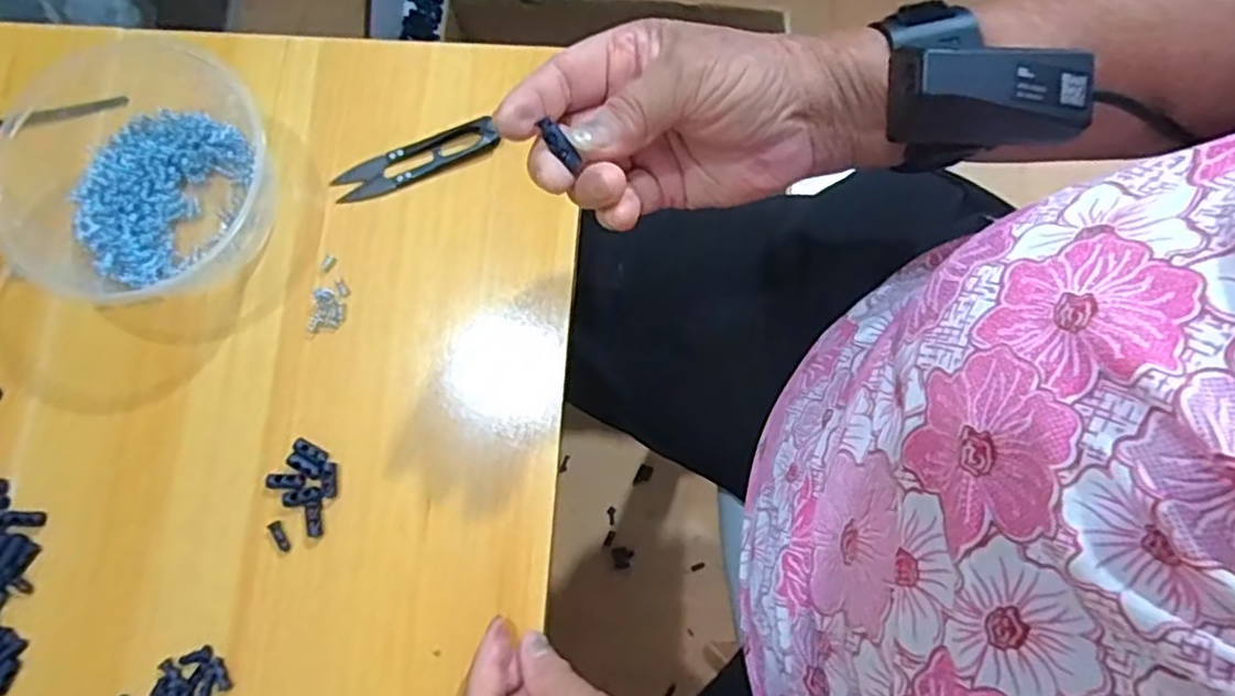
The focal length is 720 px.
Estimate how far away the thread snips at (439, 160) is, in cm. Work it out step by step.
Edges: (337, 200), (499, 135)
Physical span ≈ 10.4 cm
Span in pixels = sqrt((499 - 337)^2 + (200 - 135)^2) = 175 px
Depth = focal length * physical span / span in pixels = 720 * 10.4 / 175 = 42.8 cm
